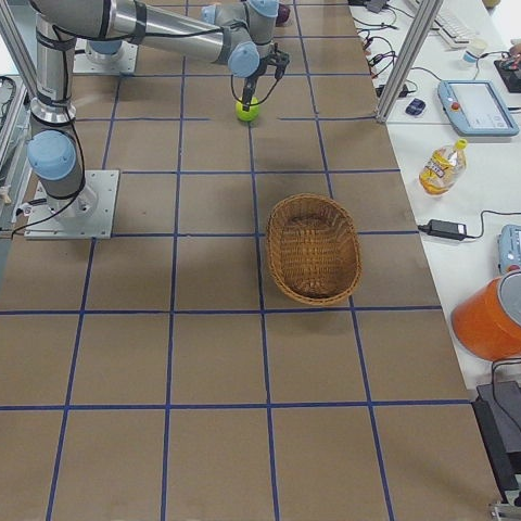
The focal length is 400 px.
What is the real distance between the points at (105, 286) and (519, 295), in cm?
102.5
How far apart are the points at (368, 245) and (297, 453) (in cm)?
59.5
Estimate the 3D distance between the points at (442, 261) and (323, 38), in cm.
103.3
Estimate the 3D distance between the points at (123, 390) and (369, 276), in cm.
71.8
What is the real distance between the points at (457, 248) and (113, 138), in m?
1.171
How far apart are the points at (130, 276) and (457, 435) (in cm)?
88.4
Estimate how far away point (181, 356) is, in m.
1.003
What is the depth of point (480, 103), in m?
1.527
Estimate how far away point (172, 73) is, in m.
1.551
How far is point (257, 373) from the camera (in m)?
0.980
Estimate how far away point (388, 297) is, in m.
1.076
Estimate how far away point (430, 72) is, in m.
1.658
